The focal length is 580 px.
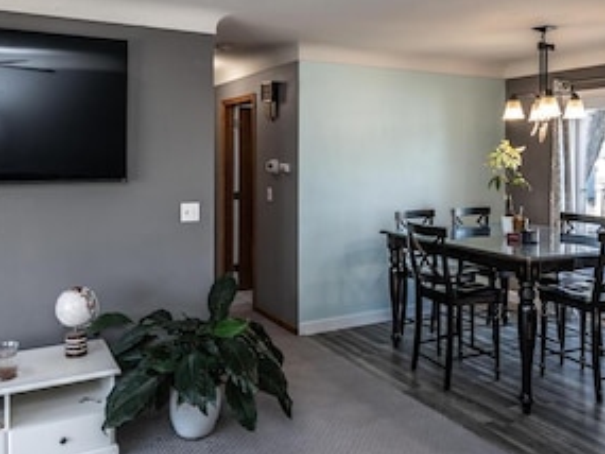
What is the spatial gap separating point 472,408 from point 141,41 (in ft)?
9.44

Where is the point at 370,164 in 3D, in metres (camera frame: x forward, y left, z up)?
(5.00, -0.58, 0.55)

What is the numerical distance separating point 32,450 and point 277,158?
9.87 feet

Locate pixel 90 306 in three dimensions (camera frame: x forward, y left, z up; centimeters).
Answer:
(292, 107, -39)

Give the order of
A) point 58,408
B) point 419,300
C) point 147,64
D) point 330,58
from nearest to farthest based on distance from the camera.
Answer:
1. point 58,408
2. point 147,64
3. point 419,300
4. point 330,58

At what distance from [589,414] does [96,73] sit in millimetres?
3341

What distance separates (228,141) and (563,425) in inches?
160

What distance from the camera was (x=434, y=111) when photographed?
17.4 ft

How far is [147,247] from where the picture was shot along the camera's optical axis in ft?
11.3

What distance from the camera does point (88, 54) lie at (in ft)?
10.1

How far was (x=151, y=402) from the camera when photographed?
2925mm

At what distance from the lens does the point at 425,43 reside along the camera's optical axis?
14.7 feet

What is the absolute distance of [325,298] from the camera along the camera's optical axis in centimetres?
493

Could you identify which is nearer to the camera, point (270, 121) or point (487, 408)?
point (487, 408)

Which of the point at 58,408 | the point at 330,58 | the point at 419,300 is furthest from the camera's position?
the point at 330,58

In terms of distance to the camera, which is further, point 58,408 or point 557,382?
point 557,382

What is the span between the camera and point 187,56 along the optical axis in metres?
3.46

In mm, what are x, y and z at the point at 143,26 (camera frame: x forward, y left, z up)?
(3321, 931, 1177)

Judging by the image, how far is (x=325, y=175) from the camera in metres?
4.78

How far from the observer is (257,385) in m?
2.95

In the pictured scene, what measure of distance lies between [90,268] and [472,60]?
3860 millimetres

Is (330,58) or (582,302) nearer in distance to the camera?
(582,302)

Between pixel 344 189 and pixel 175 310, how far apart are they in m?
1.94
